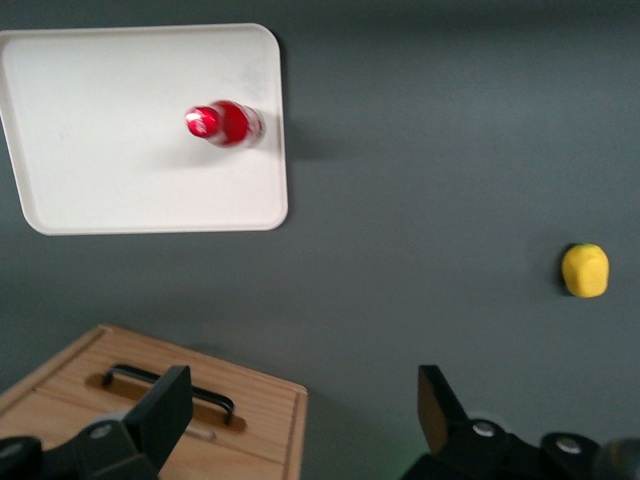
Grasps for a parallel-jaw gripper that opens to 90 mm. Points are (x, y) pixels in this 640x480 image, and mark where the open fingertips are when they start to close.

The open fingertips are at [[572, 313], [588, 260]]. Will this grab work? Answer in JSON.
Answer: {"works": false, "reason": "finger_hits_object"}

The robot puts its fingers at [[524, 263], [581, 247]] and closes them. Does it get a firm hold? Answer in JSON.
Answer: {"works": false, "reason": "finger_hits_object"}

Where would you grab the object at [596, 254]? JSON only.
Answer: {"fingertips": [[555, 292], [607, 251]]}

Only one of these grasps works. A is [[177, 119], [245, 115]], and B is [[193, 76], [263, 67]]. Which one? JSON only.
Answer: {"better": "A", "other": "misses"}

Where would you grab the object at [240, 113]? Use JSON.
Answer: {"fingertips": [[192, 154], [243, 100]]}

